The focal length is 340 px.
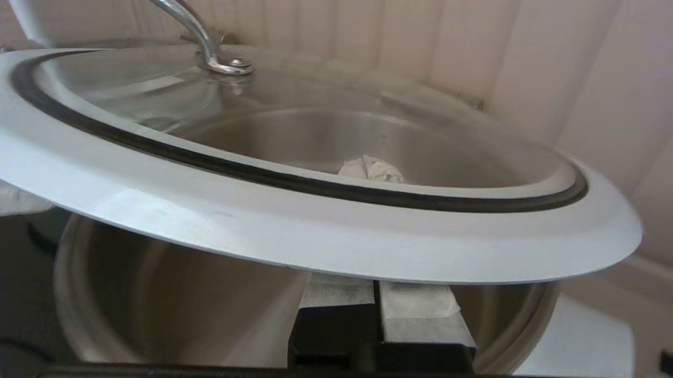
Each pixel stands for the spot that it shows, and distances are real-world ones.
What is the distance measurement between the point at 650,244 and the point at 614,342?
0.20 meters

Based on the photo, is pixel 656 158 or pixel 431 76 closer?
pixel 656 158

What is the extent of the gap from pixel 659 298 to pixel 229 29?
0.68m

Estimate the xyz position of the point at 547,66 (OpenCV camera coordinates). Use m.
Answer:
(0.193, -0.115, 0.305)

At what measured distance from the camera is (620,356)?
16.8cm

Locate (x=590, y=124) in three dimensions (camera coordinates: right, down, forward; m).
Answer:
(0.231, -0.061, 0.303)

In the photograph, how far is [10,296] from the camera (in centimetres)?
29.2

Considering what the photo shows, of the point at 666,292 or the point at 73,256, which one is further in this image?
the point at 666,292

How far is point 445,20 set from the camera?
0.35 meters

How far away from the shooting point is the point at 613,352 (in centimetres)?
16.9

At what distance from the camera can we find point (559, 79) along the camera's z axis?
0.30 m

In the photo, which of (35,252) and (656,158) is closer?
(656,158)

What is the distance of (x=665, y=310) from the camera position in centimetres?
28.8

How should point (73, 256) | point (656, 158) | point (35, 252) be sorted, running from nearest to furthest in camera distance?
point (73, 256), point (656, 158), point (35, 252)

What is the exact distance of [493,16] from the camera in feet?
1.04

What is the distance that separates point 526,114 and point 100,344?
1.246 ft

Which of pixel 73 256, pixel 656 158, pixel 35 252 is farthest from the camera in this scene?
pixel 35 252

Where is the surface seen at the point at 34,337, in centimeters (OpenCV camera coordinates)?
(-24.0, 11.6, 26.0)

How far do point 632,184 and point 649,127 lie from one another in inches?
2.10

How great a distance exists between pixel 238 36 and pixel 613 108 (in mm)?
548

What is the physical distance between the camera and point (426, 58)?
0.38m

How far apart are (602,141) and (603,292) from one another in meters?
0.14

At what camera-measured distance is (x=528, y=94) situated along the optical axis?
329 mm
